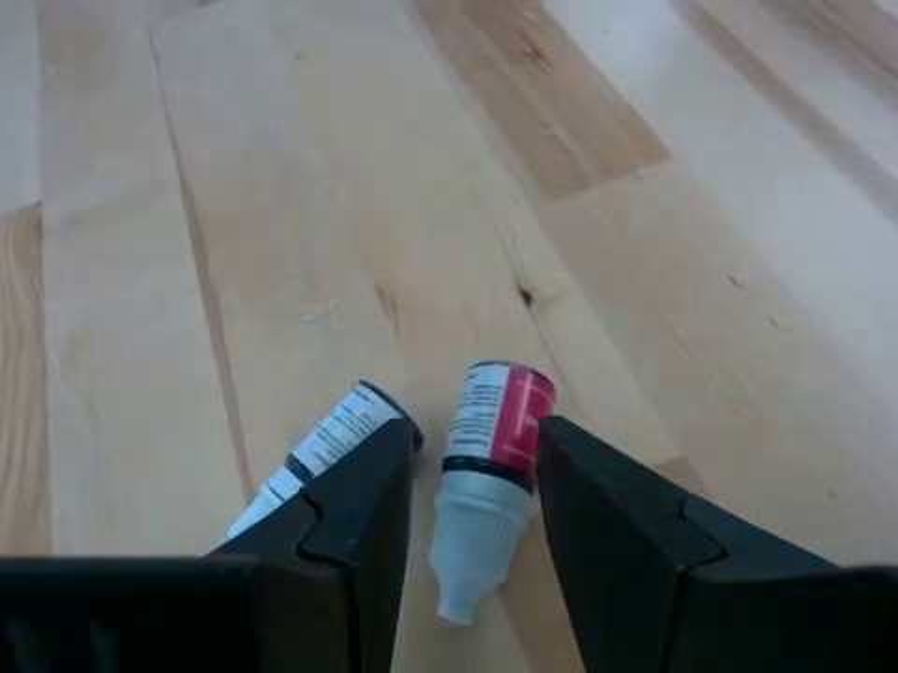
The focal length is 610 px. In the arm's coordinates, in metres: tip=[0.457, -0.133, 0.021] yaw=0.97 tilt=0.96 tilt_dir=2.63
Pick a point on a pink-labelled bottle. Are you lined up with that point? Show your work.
Pink-labelled bottle: at (489, 458)
Spot straight below the gripper: (480, 453)
Offset right in the picture ≈ 0.002 m
Offset up in the picture ≈ -0.001 m
Picture right, in the arm's axes = (cos(yaw), sin(yaw)) = (cos(0.97), sin(0.97)) = (0.565, 0.825)
Picture up, in the arm's axes = (-sin(yaw), cos(yaw)) = (-0.825, 0.565)
Move = offset right × picture right + offset up × picture up = 0.002 × (0.565, 0.825) + (-0.001) × (-0.825, 0.565) = (0.002, 0.001) m
Target = tip + move = (0.457, -0.133) + (0.002, 0.001) = (0.459, -0.132) m
Length of the move = √(0.002² + 0.001²) = 0.002 m
Lined up (within 0.02 m)? 0.002 < 0.02, so yes
